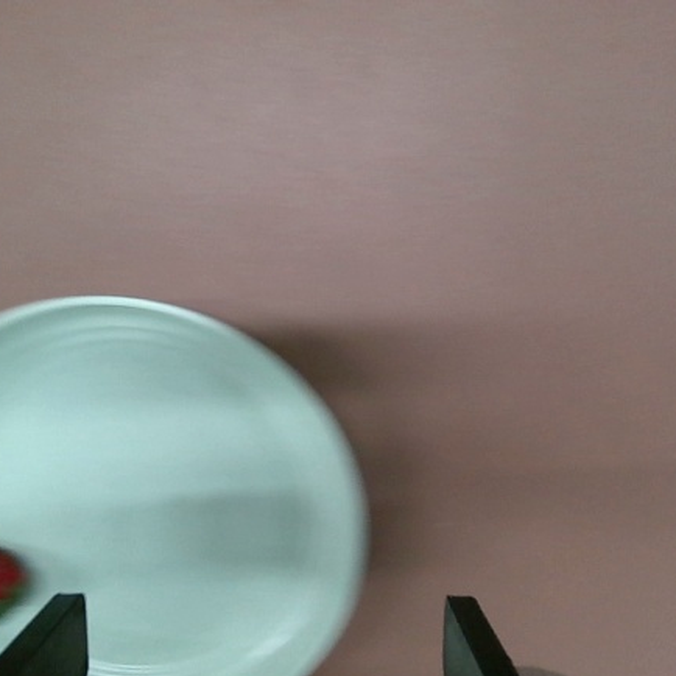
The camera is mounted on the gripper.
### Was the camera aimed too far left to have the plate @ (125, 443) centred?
no

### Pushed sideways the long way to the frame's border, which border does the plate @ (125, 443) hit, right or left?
right

